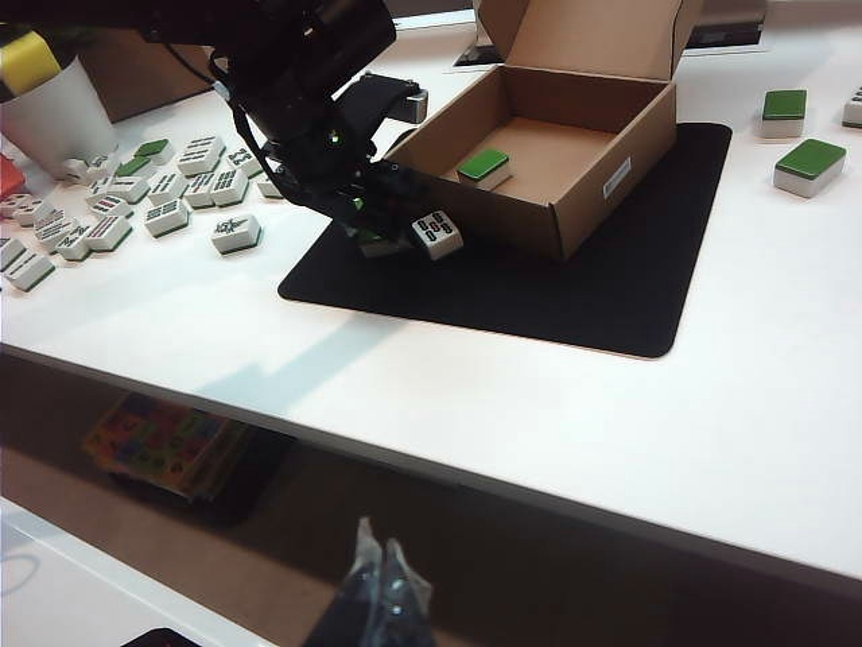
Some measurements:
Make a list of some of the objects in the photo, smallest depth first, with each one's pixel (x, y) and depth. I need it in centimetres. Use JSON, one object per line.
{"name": "black mat", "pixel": [625, 289], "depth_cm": 46.9}
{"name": "cardboard box", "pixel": [582, 103], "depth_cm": 60.2}
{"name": "white bucket", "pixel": [63, 117], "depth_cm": 87.8}
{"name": "colorful puzzle box", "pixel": [190, 453], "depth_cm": 129.2}

